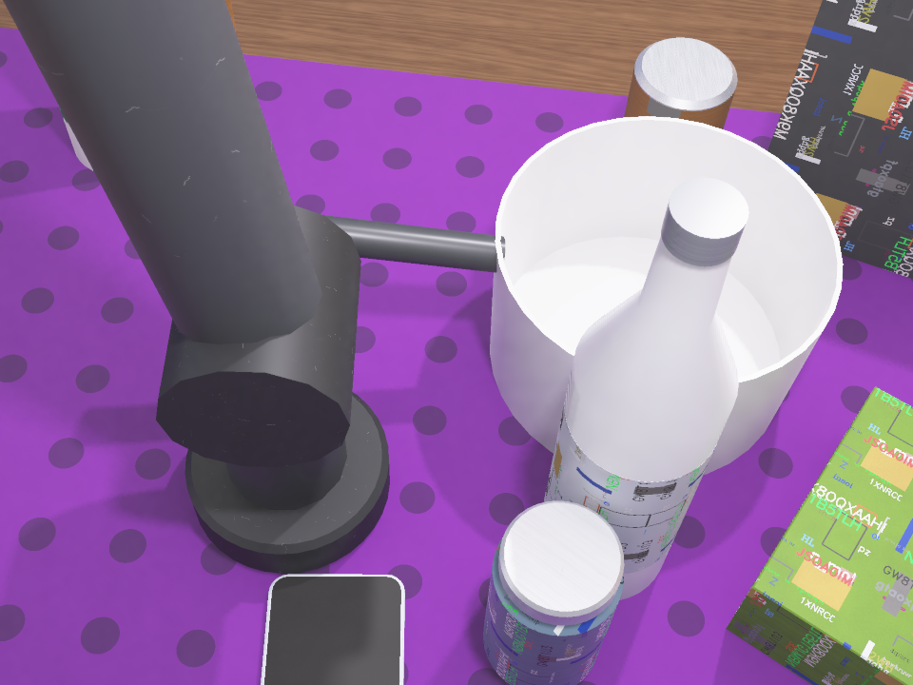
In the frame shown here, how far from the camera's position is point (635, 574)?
63.2cm

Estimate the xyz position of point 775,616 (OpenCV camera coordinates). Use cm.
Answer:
(16.9, 14.5, 60.8)

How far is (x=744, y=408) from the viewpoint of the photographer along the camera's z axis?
642mm

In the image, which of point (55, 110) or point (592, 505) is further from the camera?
point (55, 110)

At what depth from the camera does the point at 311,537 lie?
2.098ft

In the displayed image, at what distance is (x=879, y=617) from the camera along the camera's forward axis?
0.594 meters

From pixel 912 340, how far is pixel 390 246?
0.368 metres

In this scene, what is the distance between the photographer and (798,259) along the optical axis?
0.716 m

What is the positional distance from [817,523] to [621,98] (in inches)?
15.65

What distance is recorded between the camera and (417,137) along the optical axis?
86.0 cm

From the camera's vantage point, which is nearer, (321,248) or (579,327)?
(321,248)

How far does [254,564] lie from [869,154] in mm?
457

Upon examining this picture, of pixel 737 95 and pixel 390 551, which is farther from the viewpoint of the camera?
pixel 737 95

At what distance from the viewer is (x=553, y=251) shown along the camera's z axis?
0.796 meters

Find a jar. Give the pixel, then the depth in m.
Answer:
(552, 595), 0.537 m

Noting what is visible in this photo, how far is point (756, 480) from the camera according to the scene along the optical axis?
2.319ft

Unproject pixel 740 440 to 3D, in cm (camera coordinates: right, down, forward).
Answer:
(17.0, 5.9, 68.7)

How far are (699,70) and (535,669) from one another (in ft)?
1.269
